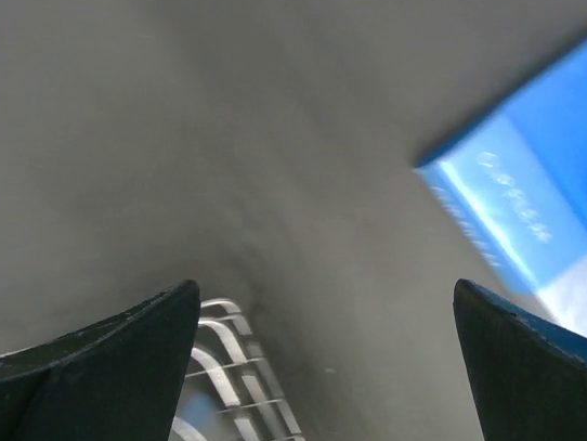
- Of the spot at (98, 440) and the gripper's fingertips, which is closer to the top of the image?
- the gripper's fingertips
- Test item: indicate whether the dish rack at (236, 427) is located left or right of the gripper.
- left
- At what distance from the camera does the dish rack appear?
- around 11.0 inches
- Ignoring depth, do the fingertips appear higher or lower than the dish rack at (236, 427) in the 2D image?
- higher
